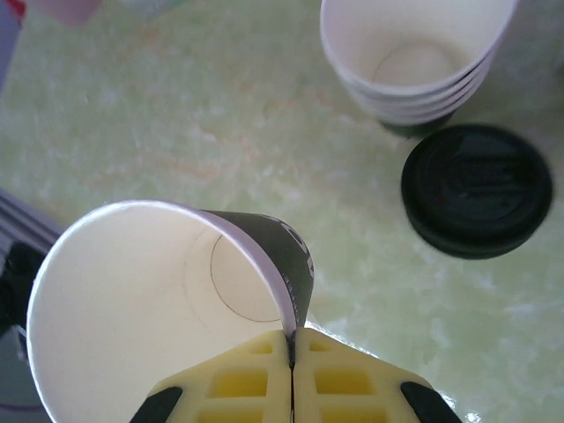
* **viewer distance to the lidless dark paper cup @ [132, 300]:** 138 mm.
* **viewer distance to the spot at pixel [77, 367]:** 117 mm.
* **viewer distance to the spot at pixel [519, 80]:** 281 mm.
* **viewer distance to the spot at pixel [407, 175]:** 233 mm.
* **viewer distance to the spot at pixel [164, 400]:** 59 mm.
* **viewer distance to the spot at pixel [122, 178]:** 432 mm.
